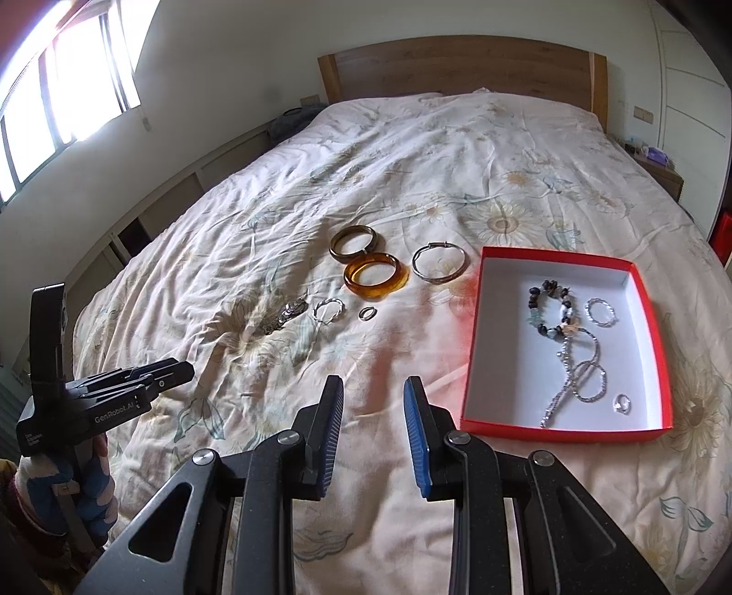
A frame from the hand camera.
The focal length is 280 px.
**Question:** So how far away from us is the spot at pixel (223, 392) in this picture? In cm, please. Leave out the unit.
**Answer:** 28.2

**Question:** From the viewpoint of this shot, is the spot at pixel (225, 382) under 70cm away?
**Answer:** Yes

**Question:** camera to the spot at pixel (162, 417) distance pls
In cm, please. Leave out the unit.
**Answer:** 24.2

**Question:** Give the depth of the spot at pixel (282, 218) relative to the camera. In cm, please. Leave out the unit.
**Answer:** 52.0

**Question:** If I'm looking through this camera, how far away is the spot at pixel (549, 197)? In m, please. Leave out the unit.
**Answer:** 0.422

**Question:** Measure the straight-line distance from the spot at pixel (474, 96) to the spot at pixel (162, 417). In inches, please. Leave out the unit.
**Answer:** 63.2

